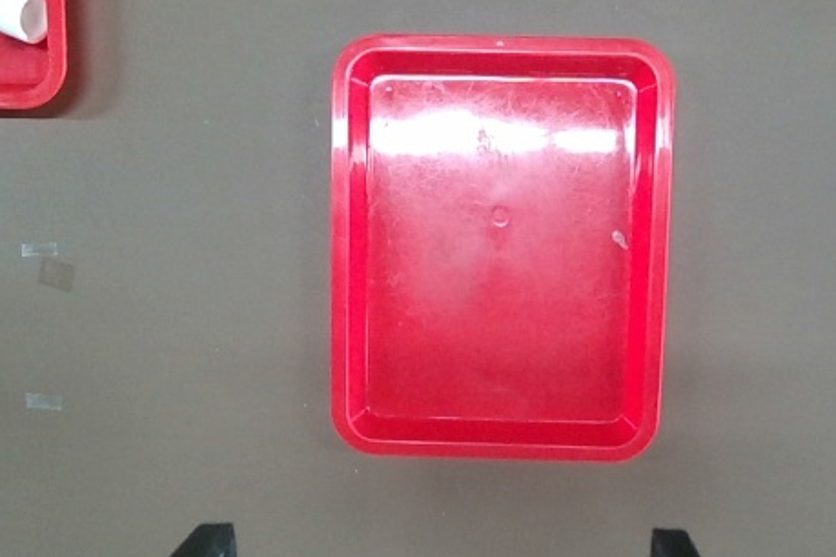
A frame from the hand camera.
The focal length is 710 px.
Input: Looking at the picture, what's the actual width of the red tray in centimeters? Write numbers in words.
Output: twenty-six centimetres
